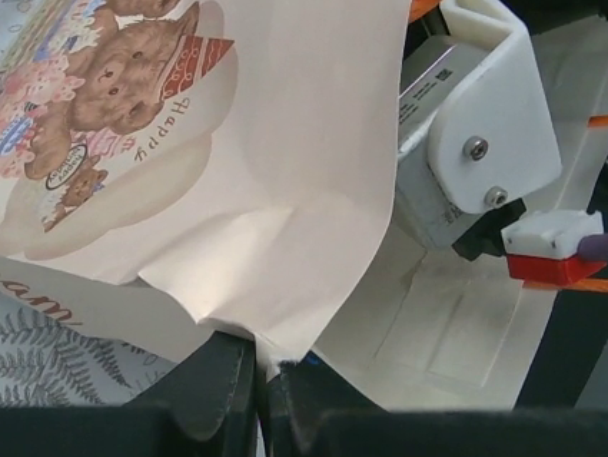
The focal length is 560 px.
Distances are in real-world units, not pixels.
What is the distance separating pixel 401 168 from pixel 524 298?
0.286 ft

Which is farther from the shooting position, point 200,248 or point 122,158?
point 122,158

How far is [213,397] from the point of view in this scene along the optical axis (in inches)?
3.18

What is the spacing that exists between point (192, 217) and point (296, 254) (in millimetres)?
31

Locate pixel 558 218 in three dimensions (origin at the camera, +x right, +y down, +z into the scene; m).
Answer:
(0.066, -0.003, 0.151)

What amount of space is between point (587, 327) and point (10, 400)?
40.8 cm

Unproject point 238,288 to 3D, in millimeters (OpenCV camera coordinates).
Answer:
(-14, 12, 114)

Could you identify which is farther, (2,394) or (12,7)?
(12,7)

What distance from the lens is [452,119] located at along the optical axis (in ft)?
0.425

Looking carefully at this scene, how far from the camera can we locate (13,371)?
317 millimetres

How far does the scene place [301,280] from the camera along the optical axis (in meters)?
0.113

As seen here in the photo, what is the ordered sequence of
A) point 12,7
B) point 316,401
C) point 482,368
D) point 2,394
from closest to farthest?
point 316,401 < point 482,368 < point 2,394 < point 12,7

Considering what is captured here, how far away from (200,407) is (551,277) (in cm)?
10.6

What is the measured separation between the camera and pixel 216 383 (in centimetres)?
8.7

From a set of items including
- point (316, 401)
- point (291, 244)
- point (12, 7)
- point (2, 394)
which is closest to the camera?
point (316, 401)

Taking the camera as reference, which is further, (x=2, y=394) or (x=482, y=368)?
(x=2, y=394)

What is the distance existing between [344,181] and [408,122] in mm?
24

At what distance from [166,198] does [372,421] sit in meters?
0.117

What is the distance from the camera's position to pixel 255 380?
0.291ft

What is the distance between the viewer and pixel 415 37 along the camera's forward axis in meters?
0.154

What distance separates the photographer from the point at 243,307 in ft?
0.364

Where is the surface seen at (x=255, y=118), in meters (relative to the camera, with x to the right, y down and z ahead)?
(-0.012, -0.027, 0.140)

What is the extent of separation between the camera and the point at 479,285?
7.84 inches
